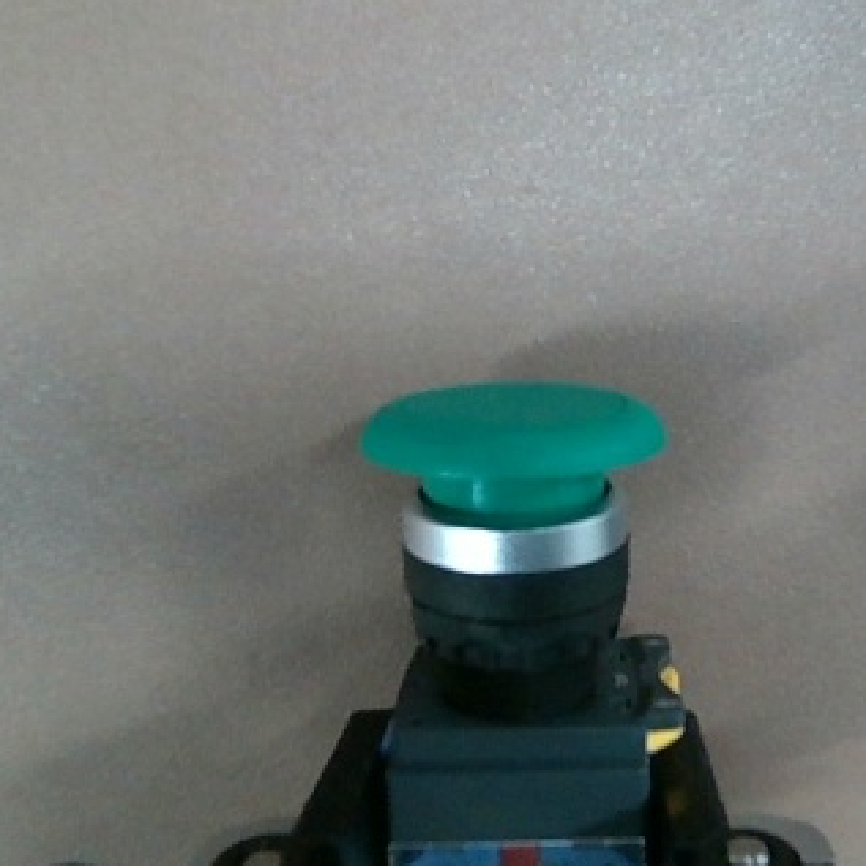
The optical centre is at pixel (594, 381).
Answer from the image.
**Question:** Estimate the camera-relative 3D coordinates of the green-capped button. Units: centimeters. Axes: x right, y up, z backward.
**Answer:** -1.0, -0.8, -12.1

